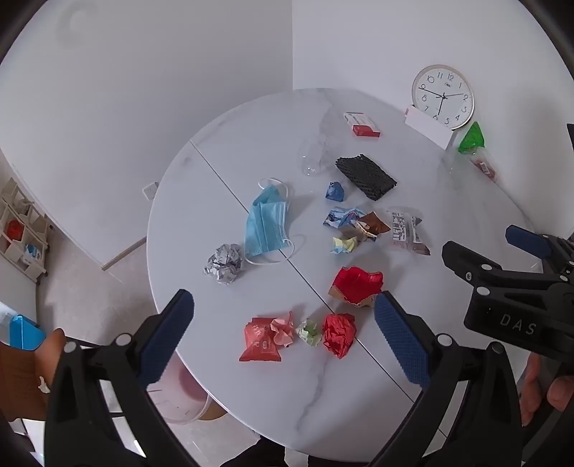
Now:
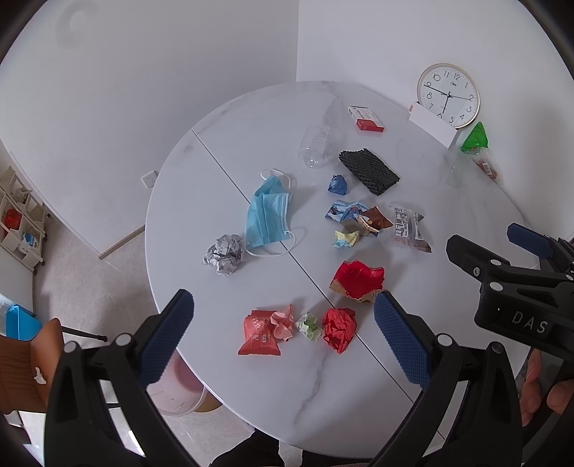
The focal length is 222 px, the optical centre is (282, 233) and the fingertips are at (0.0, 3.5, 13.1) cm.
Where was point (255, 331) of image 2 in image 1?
[255, 338]
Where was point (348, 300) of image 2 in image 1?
[347, 306]
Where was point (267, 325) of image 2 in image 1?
[267, 332]
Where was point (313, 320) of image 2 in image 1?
[312, 326]
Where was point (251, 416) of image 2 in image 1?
[255, 422]
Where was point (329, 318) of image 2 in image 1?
[328, 324]
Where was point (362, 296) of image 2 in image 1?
[361, 301]
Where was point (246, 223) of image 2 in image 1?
[245, 233]
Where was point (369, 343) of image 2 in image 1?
[369, 347]
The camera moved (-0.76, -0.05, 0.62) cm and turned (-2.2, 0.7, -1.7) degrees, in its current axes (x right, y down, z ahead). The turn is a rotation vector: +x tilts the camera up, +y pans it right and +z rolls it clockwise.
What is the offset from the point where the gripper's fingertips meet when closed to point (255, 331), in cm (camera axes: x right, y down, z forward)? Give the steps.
In image 1: (255, 338)
Lens distortion: small
With the camera's turn undone = (255, 338) rotated by (2.2, -0.7, 1.7) degrees = (250, 327)
Disparity in x = 250 - 255 = -5 px, too small to triangulate
Depth ≈ 28.9 cm
Right of the camera ≈ -3.9 cm
Down from the camera ≈ 13.8 cm
From the fingertips = (right, down, depth) - fingertips = (-3.9, 13.8, 28.9) - (0.0, 3.5, 13.1) = (-3.9, 10.3, 15.8) cm
Between the fingers? no
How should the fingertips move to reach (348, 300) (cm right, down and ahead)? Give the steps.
In image 1: (347, 306)
Lens distortion: small
With the camera's turn undone = (347, 306) rotated by (2.2, -0.7, 1.7) degrees = (341, 298)
Disparity in x = 341 - 348 = -7 px, too small to triangulate
Depth ≈ 33.4 cm
Right of the camera ≈ 10.7 cm
Down from the camera ≈ 10.8 cm
From the fingertips = (right, down, depth) - fingertips = (10.7, 10.8, 33.4) - (0.0, 3.5, 13.1) = (10.7, 7.3, 20.3) cm
Between the fingers? no
